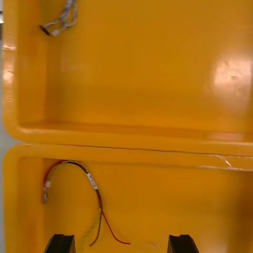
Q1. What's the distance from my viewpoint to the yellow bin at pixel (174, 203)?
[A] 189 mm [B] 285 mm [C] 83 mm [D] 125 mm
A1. [B] 285 mm

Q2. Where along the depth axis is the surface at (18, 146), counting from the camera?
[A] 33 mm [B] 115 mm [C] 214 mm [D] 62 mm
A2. [C] 214 mm

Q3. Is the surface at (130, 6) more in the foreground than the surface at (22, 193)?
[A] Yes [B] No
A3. [B] No

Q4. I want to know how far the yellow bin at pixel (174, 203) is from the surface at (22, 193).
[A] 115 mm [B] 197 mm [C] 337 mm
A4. [B] 197 mm

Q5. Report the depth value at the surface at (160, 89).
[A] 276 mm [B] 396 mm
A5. [A] 276 mm

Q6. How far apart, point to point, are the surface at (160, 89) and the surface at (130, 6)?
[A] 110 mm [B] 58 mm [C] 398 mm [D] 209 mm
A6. [A] 110 mm

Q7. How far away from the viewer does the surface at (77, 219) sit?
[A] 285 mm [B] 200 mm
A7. [A] 285 mm

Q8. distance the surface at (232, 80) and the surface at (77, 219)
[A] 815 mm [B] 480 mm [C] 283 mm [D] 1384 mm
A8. [C] 283 mm

